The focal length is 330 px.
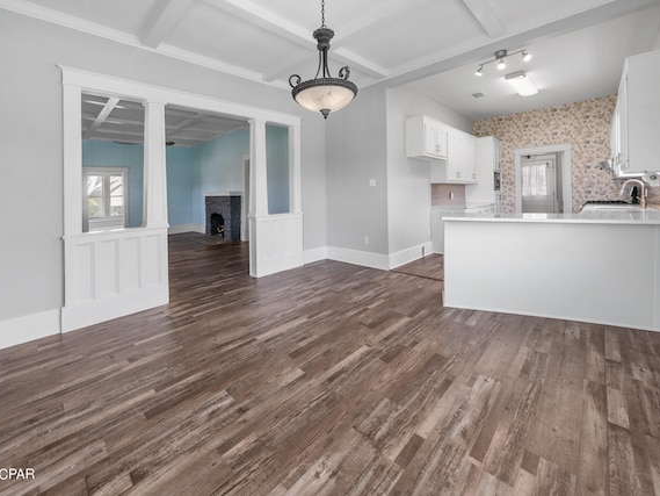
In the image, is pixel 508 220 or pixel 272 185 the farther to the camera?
pixel 272 185

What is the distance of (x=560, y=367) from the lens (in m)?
2.14

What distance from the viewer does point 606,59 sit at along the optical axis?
4428 mm

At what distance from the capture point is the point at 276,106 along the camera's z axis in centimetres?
482

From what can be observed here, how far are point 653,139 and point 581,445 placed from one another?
259cm

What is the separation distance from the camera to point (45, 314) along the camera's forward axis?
110 inches

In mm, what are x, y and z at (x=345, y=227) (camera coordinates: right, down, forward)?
(251, -356, 5561)

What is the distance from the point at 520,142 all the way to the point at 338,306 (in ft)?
20.3

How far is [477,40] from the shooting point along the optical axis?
3.68 m

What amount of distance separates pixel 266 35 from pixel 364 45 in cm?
115

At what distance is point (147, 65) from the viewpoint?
3.46 metres

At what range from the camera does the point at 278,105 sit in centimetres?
485

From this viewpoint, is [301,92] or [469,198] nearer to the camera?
[301,92]

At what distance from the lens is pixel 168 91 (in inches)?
142

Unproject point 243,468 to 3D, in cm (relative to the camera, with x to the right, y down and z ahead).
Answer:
(-37, 92, 136)

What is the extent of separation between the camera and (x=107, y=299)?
3.13 m

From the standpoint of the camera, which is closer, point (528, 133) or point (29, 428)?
point (29, 428)

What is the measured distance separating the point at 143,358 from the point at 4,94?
2.41 m

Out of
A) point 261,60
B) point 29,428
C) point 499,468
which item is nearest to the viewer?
point 499,468

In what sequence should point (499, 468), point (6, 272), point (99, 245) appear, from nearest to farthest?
1. point (499, 468)
2. point (6, 272)
3. point (99, 245)

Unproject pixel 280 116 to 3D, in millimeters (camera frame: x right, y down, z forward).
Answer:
(-747, -1950, 4837)

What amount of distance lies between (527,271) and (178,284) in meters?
4.13

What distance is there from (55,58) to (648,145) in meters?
5.08
